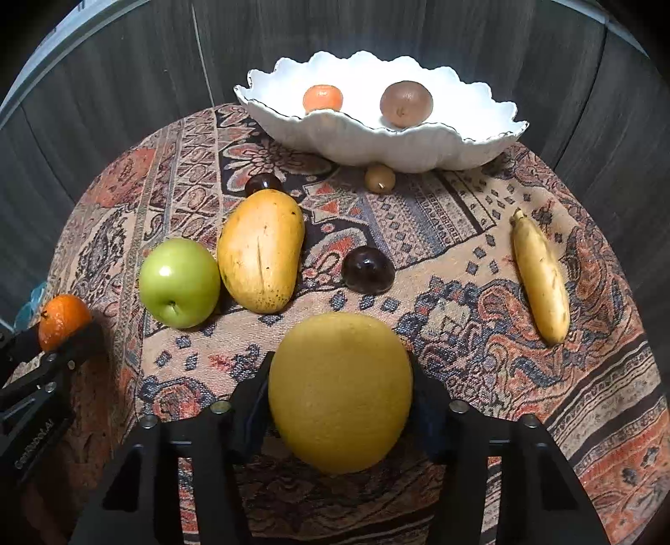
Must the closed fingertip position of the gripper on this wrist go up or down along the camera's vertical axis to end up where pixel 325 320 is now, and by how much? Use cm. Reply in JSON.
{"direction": "up", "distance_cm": 2.6}

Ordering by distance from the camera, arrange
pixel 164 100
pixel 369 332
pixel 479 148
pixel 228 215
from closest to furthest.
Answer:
pixel 369 332 < pixel 479 148 < pixel 228 215 < pixel 164 100

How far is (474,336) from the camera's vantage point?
12.9 cm

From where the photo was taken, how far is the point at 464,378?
11.8 centimetres

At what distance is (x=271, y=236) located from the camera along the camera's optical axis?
0.128m

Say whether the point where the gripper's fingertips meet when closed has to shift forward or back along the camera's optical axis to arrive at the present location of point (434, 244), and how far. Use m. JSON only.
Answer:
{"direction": "forward", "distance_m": 0.033}

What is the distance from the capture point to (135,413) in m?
0.101

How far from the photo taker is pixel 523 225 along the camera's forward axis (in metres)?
0.143

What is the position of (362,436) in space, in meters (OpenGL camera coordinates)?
(0.007, -0.046, -0.071)

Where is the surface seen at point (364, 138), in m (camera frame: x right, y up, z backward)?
(0.015, 0.090, -0.137)

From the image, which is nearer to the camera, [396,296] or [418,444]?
[418,444]

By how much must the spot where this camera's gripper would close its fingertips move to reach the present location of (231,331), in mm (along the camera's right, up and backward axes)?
(-60, 13, -2)

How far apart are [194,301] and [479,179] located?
244 millimetres

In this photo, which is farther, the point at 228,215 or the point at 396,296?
the point at 228,215

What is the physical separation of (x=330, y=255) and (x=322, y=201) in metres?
0.051

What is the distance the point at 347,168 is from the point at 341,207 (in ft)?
0.166

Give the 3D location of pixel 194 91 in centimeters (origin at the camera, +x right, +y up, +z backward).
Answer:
(-26.3, 35.9, -31.2)

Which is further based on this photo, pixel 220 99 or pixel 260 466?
pixel 220 99

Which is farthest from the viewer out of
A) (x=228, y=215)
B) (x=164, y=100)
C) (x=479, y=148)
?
(x=164, y=100)

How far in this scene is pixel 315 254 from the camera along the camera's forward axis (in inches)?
6.22

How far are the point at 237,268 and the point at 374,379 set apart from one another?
86mm

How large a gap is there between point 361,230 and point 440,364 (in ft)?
0.318

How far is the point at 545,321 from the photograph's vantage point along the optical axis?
11.9 cm

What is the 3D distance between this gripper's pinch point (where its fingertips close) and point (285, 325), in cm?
3.4

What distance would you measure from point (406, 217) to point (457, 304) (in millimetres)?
71

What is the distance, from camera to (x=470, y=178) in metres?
0.200

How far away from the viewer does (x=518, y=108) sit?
0.826ft
